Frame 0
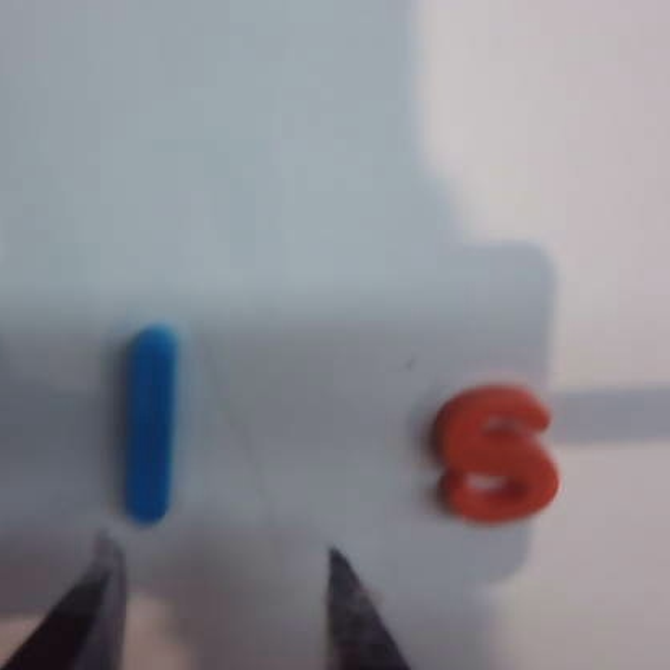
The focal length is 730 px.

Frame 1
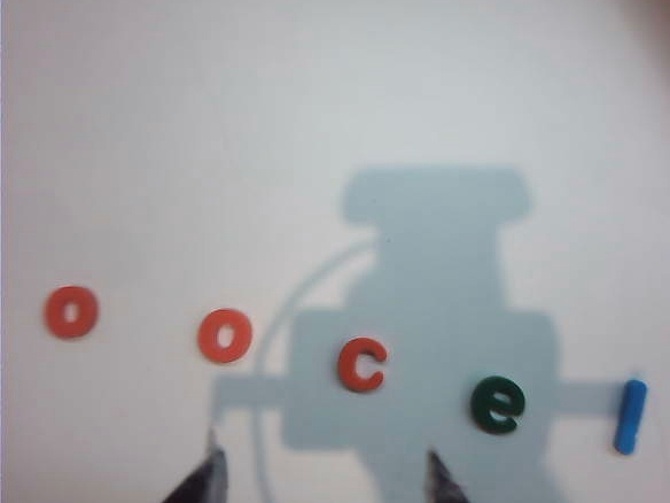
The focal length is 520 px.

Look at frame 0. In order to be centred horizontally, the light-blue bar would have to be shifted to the right.
